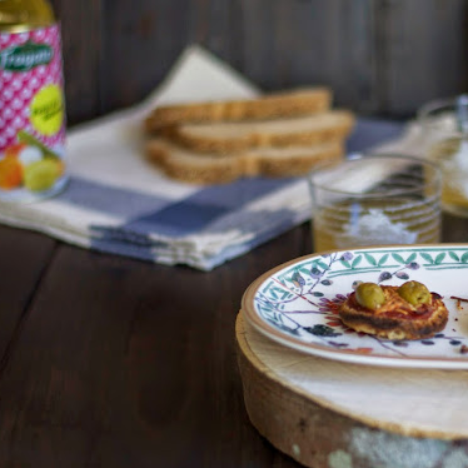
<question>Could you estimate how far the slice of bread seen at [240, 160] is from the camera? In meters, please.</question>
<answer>The slice of bread seen at [240, 160] sits about 1.047m away.</answer>
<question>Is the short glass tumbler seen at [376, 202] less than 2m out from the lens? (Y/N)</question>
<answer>Y</answer>
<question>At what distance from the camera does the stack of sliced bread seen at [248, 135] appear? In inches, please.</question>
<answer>Estimated at 41.6in.</answer>
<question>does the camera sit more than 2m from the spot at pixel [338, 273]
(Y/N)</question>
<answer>N</answer>
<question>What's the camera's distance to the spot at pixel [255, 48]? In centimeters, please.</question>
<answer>Around 119.1cm.</answer>
